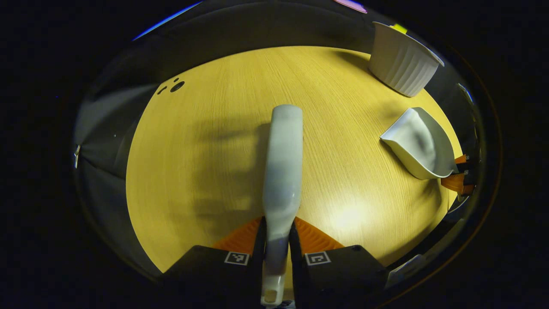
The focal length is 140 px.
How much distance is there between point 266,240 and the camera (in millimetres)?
101

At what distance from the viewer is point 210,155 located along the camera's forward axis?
0.719 feet

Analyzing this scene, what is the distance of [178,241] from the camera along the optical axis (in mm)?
160

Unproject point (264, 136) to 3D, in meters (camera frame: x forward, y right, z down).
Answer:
(0.221, -0.016, -0.038)

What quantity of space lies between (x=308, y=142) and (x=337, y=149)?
4.9 centimetres

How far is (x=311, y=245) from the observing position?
0.081 m

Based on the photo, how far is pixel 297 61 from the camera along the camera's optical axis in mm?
311

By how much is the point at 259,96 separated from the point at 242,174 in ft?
0.611

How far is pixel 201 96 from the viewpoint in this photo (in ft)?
0.925

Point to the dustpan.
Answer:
(418, 143)

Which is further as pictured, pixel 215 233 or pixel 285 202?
pixel 215 233

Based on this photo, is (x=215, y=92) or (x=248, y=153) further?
(x=215, y=92)

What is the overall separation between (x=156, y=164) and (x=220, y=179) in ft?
0.583

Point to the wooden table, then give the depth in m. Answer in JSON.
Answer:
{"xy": [206, 180], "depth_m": 0.203}

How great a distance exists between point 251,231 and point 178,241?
0.198m

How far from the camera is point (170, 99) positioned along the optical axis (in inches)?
11.47

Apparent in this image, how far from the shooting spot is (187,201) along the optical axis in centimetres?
18.9

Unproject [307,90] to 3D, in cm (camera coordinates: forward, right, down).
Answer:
(25.9, 7.1, -16.4)

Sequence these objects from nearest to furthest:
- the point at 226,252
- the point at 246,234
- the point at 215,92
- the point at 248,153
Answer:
1. the point at 226,252
2. the point at 246,234
3. the point at 248,153
4. the point at 215,92

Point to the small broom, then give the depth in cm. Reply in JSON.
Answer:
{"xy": [283, 163], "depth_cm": 11.9}
